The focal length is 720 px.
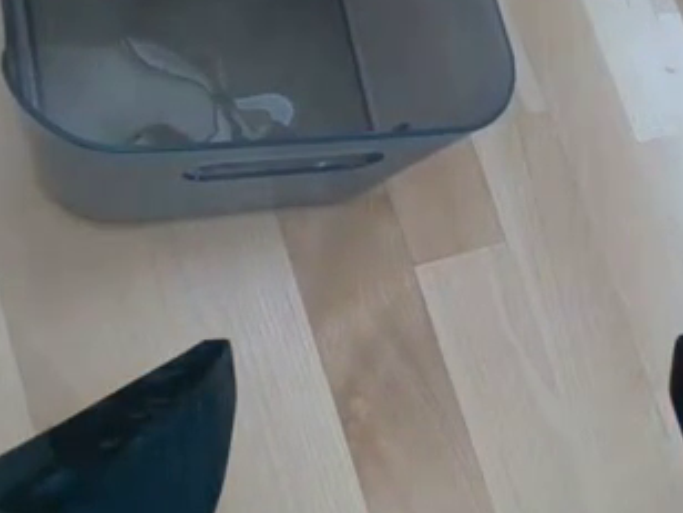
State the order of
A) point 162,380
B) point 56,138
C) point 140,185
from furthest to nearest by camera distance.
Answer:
point 140,185 → point 56,138 → point 162,380

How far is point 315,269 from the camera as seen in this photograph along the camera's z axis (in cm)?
26.3

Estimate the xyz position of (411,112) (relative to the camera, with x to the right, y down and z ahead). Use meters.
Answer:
(0.026, -0.053, 0.268)

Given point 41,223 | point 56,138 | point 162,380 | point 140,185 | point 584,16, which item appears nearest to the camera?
point 162,380

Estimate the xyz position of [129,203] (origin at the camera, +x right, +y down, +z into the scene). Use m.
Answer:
(-0.062, -0.016, 0.217)

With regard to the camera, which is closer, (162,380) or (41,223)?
(162,380)

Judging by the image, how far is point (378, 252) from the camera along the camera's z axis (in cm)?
27.5

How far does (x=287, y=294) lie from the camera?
0.257 m

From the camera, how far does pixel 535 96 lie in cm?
32.6

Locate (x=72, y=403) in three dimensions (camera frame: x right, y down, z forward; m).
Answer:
(-0.081, 0.044, 0.222)

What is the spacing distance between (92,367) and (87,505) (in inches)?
6.70

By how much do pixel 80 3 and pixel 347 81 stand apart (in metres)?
0.100

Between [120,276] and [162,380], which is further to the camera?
[120,276]

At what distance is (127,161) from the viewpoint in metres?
0.177

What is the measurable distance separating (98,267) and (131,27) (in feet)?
0.291

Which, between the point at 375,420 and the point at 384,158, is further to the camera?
the point at 375,420

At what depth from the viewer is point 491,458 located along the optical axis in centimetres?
26.9

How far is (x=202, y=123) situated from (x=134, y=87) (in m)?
0.026

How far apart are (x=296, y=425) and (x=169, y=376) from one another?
158mm

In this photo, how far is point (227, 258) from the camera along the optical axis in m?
0.252

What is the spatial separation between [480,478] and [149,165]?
16.6 centimetres

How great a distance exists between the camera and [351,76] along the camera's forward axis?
0.290m

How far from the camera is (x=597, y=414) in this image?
29.2cm
